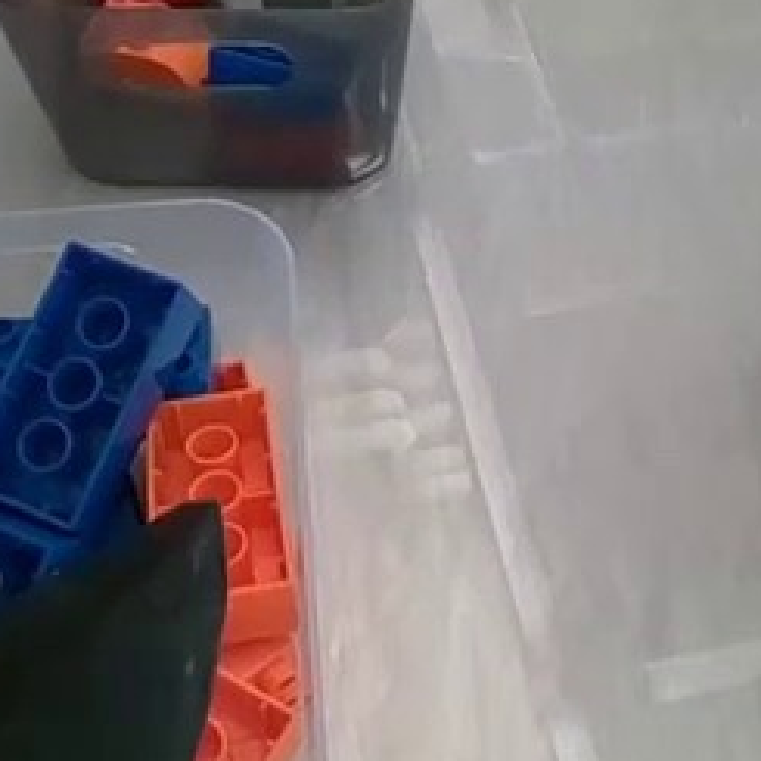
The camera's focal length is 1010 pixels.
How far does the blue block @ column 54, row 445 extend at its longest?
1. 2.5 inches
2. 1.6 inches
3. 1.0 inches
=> 1
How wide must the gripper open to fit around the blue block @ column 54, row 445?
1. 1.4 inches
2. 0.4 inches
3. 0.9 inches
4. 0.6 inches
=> 1
